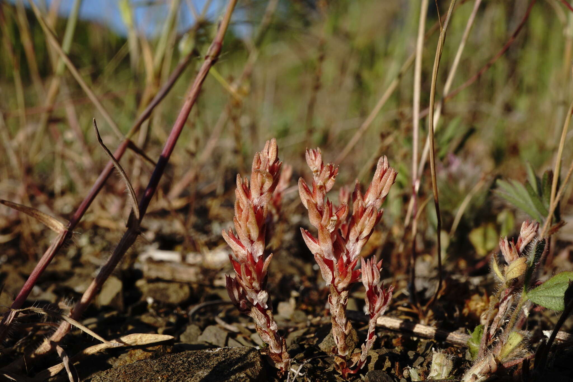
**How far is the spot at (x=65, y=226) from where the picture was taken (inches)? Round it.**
The spot at (x=65, y=226) sits about 5 inches away.

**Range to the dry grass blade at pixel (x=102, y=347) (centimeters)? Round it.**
Close to 13 centimeters.

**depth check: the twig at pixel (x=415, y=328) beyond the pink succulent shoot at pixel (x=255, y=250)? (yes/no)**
yes

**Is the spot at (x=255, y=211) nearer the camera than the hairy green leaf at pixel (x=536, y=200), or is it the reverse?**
The closer one is the spot at (x=255, y=211).

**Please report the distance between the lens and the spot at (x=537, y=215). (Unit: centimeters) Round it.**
Approximately 14 centimeters.

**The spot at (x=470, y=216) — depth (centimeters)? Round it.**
Around 19 centimeters.

